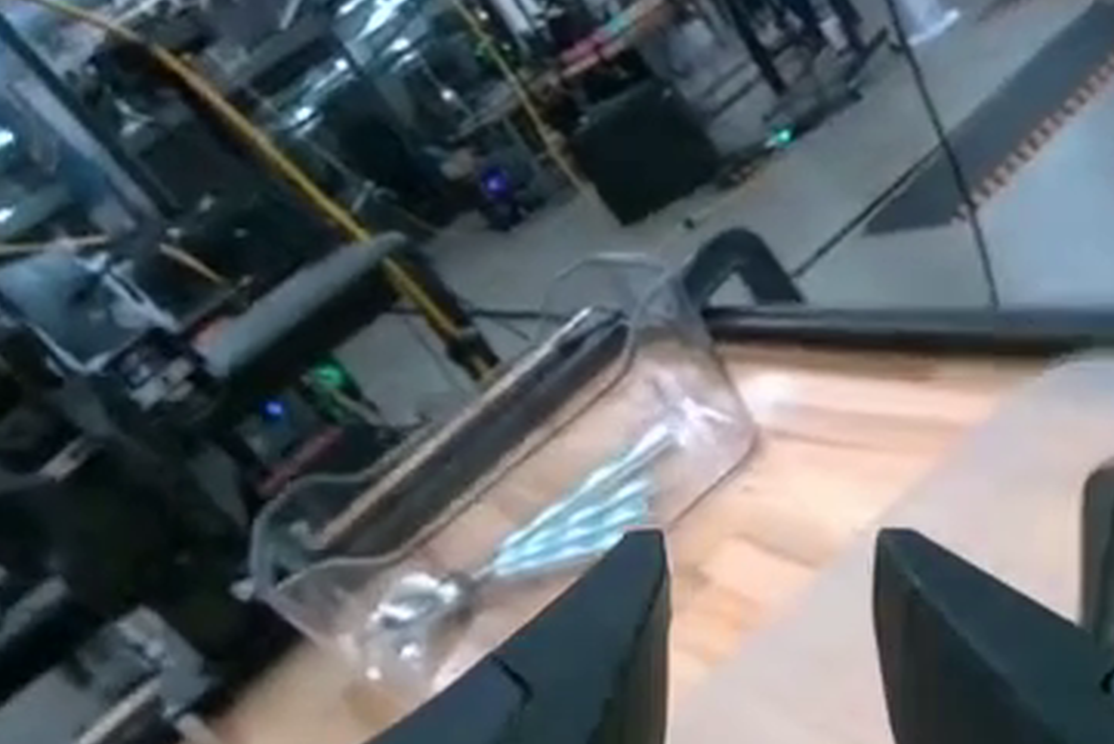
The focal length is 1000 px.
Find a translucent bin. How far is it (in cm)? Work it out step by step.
Location: (646, 421)
Endpoints: (309, 637), (705, 332)
Size in the image = sqrt((705 - 309)^2 + (637 - 332)^2) = 500 px
Real size ≈ 33.5 cm
Distance = focal length * real size / size in the image = 1000 * 33.5 / 500 = 67.0 cm
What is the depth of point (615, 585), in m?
0.088
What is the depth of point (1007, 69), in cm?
363.2
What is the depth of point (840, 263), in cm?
304.0
